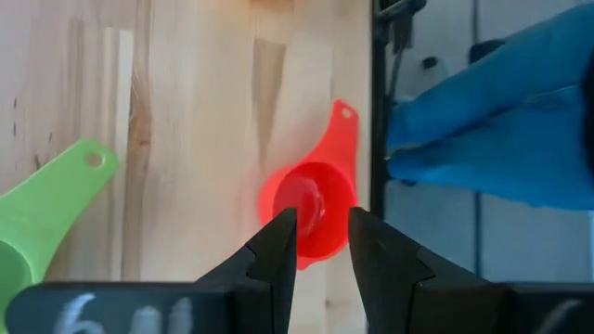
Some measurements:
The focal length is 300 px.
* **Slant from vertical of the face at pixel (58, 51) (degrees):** 90
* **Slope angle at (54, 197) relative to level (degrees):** 13
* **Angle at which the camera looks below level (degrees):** 63
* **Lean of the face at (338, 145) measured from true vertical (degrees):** 81
